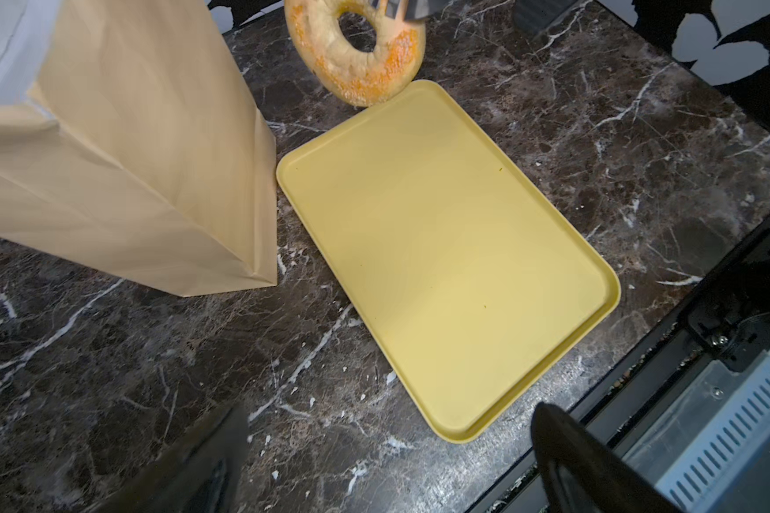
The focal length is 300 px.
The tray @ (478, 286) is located 28.2 centimeters from the end effector's fingertips.
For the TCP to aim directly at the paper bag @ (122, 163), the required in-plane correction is 13.8 centimeters to the left and 5.6 centimeters up.
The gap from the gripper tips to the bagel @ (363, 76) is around 17.6 centimeters.
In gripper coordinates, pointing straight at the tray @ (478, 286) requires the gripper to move down.
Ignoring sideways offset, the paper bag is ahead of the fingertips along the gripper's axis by 9.3 centimeters.
